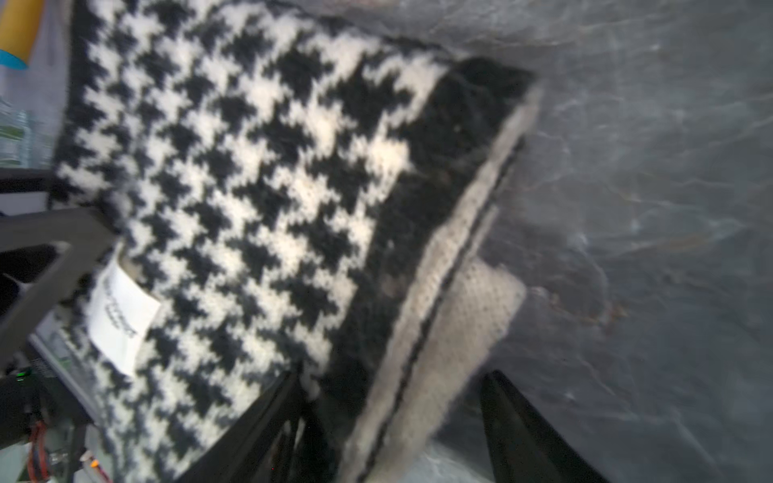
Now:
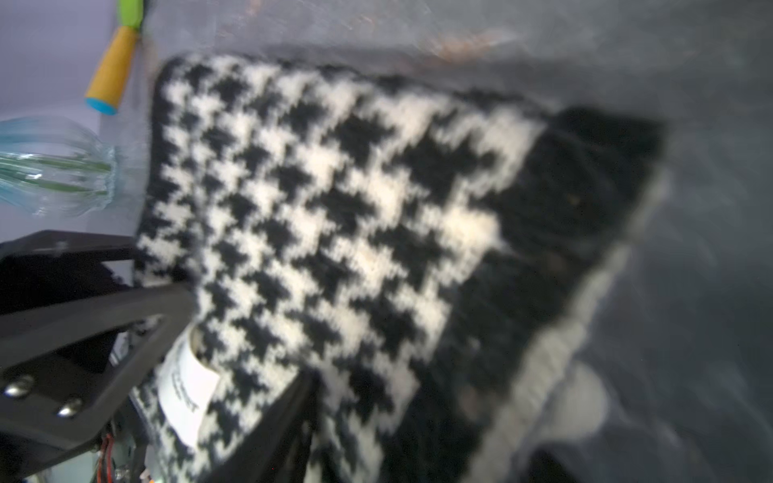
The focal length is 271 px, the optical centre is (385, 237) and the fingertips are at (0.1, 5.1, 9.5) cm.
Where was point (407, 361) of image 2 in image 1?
[346, 272]
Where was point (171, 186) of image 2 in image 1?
[95, 113]
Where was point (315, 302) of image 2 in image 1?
[254, 229]
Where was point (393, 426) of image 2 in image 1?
[339, 321]
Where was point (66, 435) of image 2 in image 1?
out of view
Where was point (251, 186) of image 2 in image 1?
[192, 116]
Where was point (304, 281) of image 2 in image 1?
[245, 209]
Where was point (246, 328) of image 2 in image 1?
[188, 258]
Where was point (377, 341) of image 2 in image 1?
[316, 259]
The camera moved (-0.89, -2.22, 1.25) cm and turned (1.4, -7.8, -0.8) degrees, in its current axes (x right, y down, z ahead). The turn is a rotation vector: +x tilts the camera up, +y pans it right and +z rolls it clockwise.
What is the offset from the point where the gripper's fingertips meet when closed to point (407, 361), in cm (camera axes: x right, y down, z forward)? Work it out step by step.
Same point in image 1: (346, 272)
Lens distortion: small
Corrected for the turn = (346, 272) rotated by (-1.4, 7.8, 0.8) degrees = (383, 278)
Shift in y = 278 - 361 = -83 px
Pixels from centre = 278 - 237 = 41 px
Depth = (focal length * move down - pixels from centre * move ahead) / shift = (271 * (-2.22) - 41 * 1.25) / (-83) = (-601.62 - 51.25) / (-83) = -652.87 / (-83) = 7.9 cm
Right of the camera: about 0.6 cm
Down from the camera: about 3.4 cm
From the fingertips = (right, down, depth) - fingertips = (0.6, 3.4, 7.9) - (0.1, 5.1, 9.5) = (0.5, -1.7, -1.6) cm
Is that point where the fingertips would close? no
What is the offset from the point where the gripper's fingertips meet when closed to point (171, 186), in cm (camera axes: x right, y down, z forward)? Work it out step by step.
Same point in image 1: (95, 113)
Lens distortion: small, but non-square pixels can throw off triangulation
Depth: about 13.7 cm
Right of the camera: about -10.9 cm
Down from the camera: about -2.4 cm
From the fingertips = (right, down, depth) - fingertips = (-10.9, -2.4, 13.7) - (0.1, 5.1, 9.5) = (-11.0, -7.5, 4.2) cm
Is that point where the fingertips would close? no
